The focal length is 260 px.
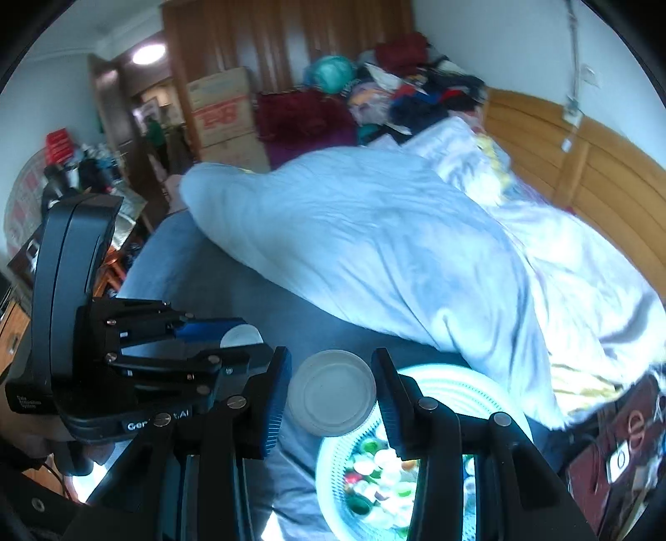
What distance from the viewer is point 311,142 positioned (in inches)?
53.32

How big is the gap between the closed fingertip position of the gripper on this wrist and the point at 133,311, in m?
0.14

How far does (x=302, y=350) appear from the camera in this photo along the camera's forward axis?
0.58 metres

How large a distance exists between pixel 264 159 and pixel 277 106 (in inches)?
14.40

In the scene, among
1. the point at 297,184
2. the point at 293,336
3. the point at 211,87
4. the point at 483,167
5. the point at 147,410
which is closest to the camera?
the point at 147,410

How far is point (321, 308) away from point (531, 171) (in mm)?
1147

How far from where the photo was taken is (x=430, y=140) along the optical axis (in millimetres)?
1056

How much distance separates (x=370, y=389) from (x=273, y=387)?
0.126 feet

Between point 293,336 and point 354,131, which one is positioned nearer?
point 293,336

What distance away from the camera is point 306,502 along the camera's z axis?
0.34 metres

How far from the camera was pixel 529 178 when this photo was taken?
2.764 feet

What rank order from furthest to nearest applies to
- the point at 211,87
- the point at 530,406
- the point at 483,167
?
the point at 211,87 > the point at 483,167 > the point at 530,406

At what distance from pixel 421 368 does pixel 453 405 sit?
0.12m

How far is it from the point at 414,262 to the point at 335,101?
1322 mm

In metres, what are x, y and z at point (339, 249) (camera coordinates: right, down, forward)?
(0.031, -0.109, 0.724)

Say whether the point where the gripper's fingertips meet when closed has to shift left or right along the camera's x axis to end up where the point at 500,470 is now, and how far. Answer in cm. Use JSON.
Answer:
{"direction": "right", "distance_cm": 4.6}

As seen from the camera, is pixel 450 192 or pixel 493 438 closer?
pixel 493 438

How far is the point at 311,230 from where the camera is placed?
2.650 ft

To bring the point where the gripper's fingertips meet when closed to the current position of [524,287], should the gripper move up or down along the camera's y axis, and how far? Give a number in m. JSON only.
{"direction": "up", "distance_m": 0.036}

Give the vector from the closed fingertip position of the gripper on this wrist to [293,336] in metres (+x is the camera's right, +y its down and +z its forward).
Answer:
(-0.085, 0.085, 0.484)

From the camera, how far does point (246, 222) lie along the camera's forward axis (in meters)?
0.86

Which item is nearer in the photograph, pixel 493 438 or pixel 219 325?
pixel 493 438

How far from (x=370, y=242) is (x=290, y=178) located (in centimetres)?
54.4

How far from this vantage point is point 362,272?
65.6 cm

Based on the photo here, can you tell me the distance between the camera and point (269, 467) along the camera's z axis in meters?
0.39

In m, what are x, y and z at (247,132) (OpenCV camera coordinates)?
(-0.506, -0.972, 1.334)

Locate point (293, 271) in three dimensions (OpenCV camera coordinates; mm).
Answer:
(-97, -43, 711)
